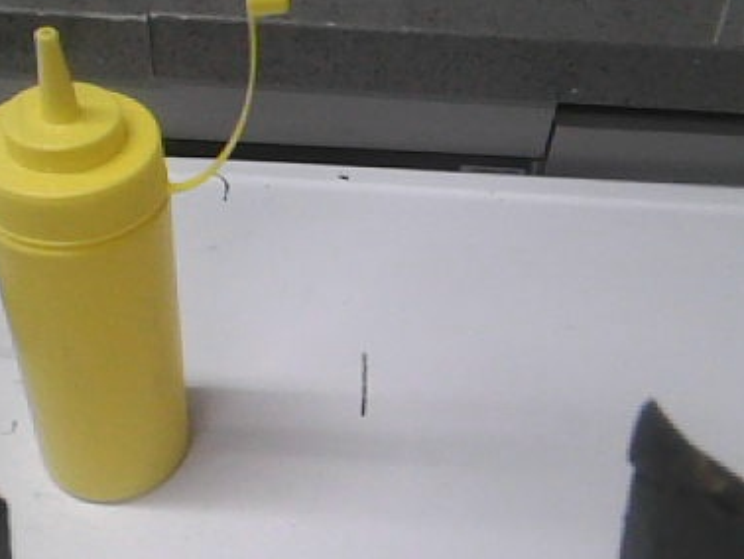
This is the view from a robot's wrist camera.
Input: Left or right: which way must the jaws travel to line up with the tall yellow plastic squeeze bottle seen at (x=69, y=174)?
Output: For the tall yellow plastic squeeze bottle seen at (x=69, y=174), it's left.
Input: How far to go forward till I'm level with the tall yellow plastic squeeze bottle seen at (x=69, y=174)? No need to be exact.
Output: I'd say 7 in.
